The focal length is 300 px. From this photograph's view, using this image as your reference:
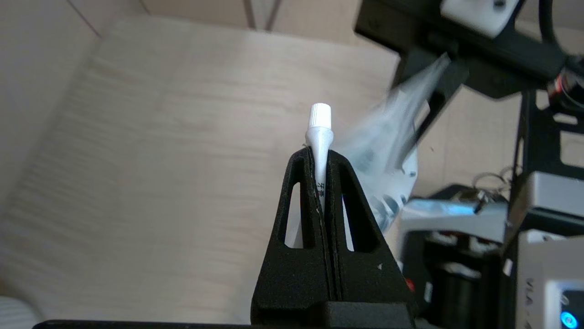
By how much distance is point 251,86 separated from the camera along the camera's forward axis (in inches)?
12.15

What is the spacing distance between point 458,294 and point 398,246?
0.617 feet

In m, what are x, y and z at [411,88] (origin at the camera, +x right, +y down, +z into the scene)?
(0.063, -0.041, 0.155)

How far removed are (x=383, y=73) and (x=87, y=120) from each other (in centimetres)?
31.1

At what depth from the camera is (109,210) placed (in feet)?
0.89

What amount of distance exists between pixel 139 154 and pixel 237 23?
17.7cm

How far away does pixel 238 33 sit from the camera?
1.092 feet

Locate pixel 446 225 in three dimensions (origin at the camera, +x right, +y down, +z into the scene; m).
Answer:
(0.394, 0.148, 0.748)

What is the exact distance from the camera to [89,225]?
0.873 ft

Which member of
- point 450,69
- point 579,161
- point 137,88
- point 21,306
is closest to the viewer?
point 450,69

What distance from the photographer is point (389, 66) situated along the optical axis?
12.22 inches

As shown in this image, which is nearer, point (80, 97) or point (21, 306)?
point (21, 306)

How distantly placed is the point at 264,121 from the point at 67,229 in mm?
204

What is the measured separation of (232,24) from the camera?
334 mm

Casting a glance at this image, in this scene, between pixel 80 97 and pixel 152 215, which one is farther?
pixel 80 97

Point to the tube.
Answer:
(319, 130)

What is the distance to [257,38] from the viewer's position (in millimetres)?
329

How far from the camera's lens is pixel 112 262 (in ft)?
0.83
